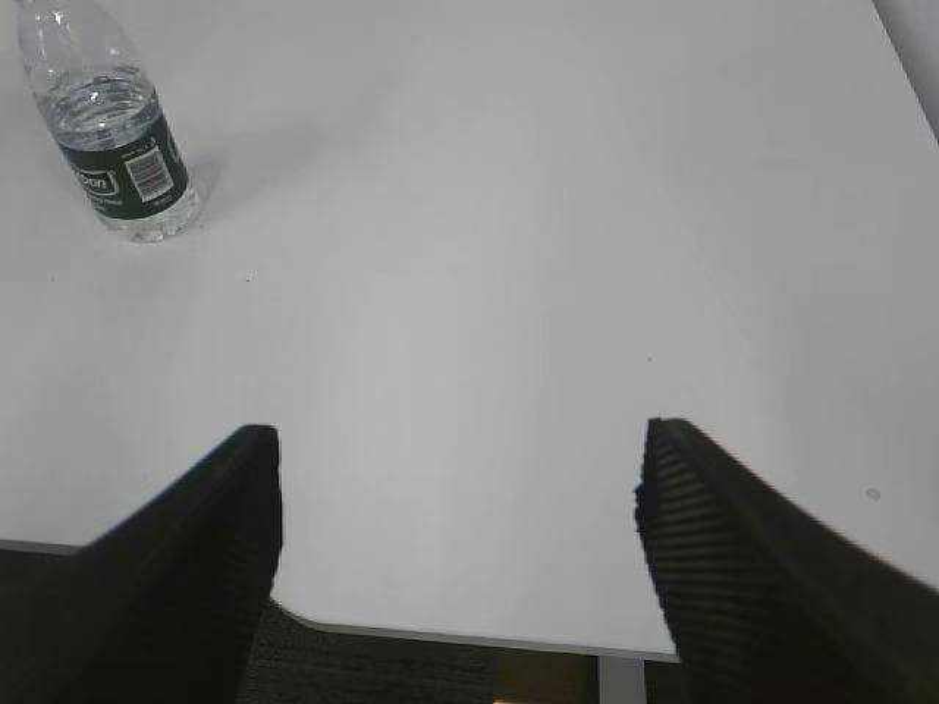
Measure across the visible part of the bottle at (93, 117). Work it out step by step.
Actual span ≈ 5.7 cm
Endpoints: (51, 137), (155, 89)
Span in the image = √((155 - 51)² + (137 - 89)²) = 115 px
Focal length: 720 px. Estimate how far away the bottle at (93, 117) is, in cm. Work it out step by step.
Depth = focal length × actual span / span in the image = 720 × 5.7 / 115 = 35.7 cm
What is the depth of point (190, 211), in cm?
44.1
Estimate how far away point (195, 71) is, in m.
0.527
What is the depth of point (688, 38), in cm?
58.0
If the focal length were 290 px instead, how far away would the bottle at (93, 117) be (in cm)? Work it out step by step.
Depth = focal length × actual span / span in the image = 290 × 5.7 / 115 = 14.4 cm
